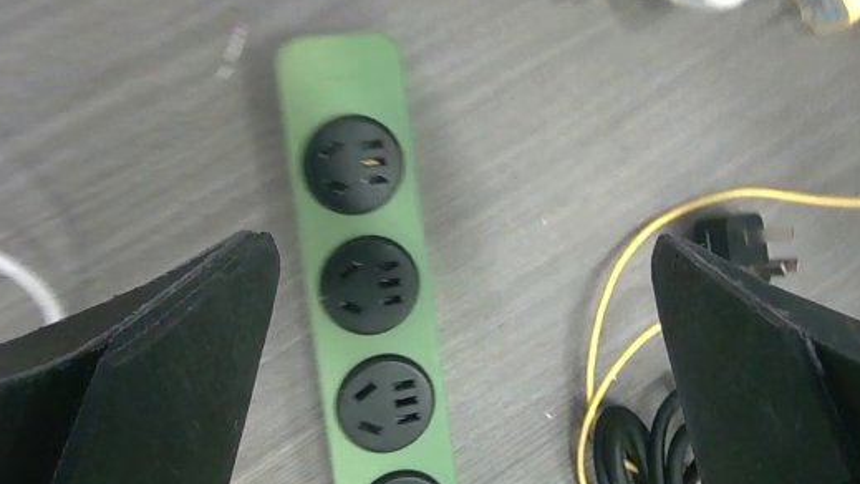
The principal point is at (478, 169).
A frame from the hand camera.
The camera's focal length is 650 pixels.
[request] quick one: x, y, z of the socket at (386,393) from the camera in centimeters? axes x right, y down, z forward.
[reply] -3.4, 8.2, 23.8
